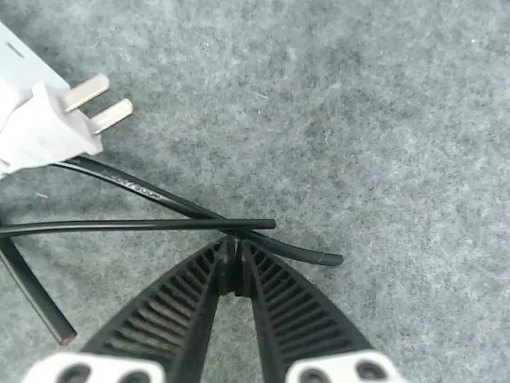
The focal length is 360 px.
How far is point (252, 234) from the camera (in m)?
0.14
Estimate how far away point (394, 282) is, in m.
0.14
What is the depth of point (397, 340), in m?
0.14
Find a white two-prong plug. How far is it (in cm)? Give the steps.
Position in the image: (45, 132)
Edge pixels: (53, 88), (70, 157)
Size in pixels = sqrt((70 - 53)^2 + (157 - 88)^2) = 71 px
Actual size: about 2.0 cm
Distance = focal length * actual size / size in pixels = 360 * 2.0 / 71 = 10.1 cm
